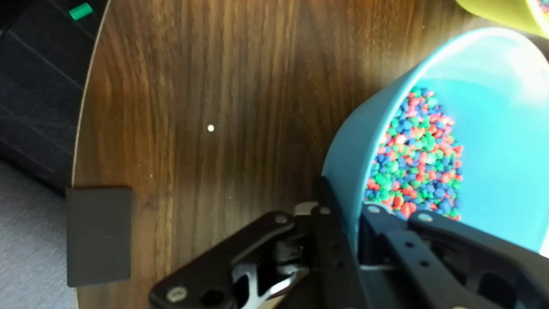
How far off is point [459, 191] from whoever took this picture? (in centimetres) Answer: Estimated at 23 centimetres.
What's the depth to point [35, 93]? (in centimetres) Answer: 97 centimetres from the camera.
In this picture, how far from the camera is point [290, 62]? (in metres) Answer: The depth is 0.18 metres.
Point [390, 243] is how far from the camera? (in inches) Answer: Depth: 4 inches.
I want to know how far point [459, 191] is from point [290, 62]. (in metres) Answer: 0.16 metres or so.
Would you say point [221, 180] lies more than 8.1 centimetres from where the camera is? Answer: Yes
